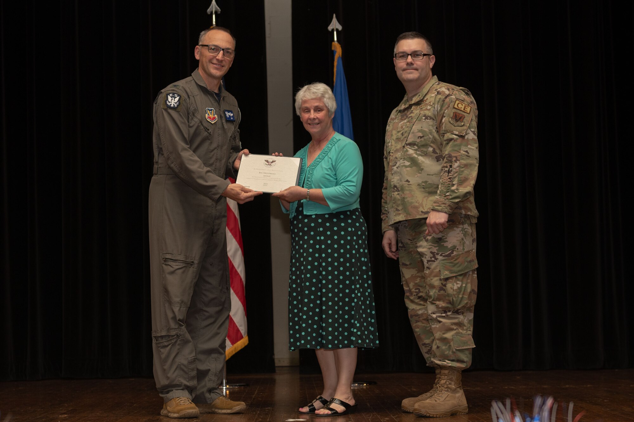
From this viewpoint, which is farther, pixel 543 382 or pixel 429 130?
pixel 543 382

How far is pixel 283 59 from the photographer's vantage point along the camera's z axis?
529cm

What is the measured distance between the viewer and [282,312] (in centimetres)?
517

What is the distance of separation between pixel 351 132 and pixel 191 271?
1967 mm

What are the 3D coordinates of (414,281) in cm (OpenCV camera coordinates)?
(49, 35, 290)

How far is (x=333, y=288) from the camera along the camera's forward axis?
9.24ft

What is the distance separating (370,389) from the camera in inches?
149

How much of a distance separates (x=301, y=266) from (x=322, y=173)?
1.56 feet

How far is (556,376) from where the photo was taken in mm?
4273

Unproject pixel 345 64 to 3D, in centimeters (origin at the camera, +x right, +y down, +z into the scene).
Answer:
(24, -123, 489)

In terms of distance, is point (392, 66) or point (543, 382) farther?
point (392, 66)

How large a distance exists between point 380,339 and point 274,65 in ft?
8.55

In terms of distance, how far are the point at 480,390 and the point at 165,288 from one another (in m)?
2.04

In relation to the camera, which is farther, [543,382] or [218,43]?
[543,382]

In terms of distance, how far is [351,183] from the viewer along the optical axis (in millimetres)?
2846

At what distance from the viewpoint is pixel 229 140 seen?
3.05 meters

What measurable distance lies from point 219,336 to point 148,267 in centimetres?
191

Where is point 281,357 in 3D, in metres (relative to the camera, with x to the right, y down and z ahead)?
(-0.32, 1.29, 5.11)

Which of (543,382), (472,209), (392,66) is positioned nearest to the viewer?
(472,209)

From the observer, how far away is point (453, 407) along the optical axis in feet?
8.79

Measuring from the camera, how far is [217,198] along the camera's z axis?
2.79m

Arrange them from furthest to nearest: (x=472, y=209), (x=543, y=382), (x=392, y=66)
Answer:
(x=392, y=66) > (x=543, y=382) > (x=472, y=209)

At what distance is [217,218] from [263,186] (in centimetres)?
30
